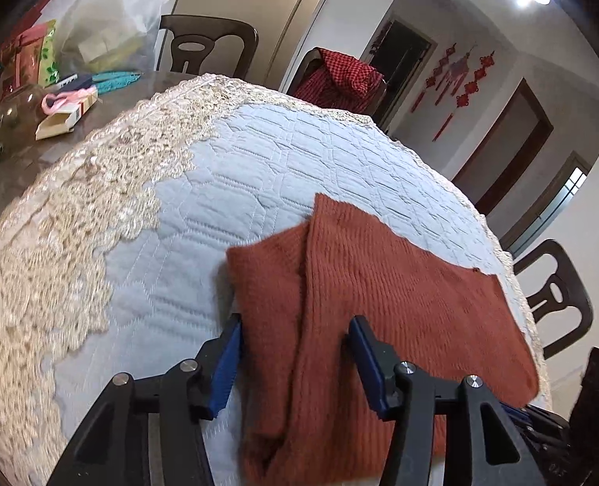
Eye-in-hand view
Question: Tell me: the point at <449, 89> or the pale blue quilted table cover @ <269, 171>, which is nearer the camera?
Answer: Between the pale blue quilted table cover @ <269, 171> and the point at <449, 89>, the nearer to the camera turns out to be the pale blue quilted table cover @ <269, 171>.

Question: Camera distance of the rust-red ribbed knit sweater @ <383, 297>?
Answer: By my estimate, the rust-red ribbed knit sweater @ <383, 297> is 14.8 cm from the camera.

Question: Which of these is closer to the viewer: the point at <308, 62> or the point at <131, 346>?
Answer: For the point at <308, 62> versus the point at <131, 346>, closer to the camera is the point at <131, 346>.

Question: For this image, determine the depth of the point at <458, 299>.
Answer: From where the picture was taken, the point at <458, 299> is about 19.2 cm away.

Question: Depth of the point at <347, 183> from the viewer?
Answer: The z-distance from the camera to the point at <347, 183> is 27.6 cm.

Question: Which of the two, the point at <312, 252> or the point at <487, 334>, is further from the camera?
Answer: Of the point at <312, 252> and the point at <487, 334>, the more distant from the viewpoint is the point at <487, 334>.

Question: distance from the pale blue quilted table cover @ <269, 171> to the point at <449, 89>?
Answer: The distance from the pale blue quilted table cover @ <269, 171> to the point at <449, 89> is 305.6 cm.

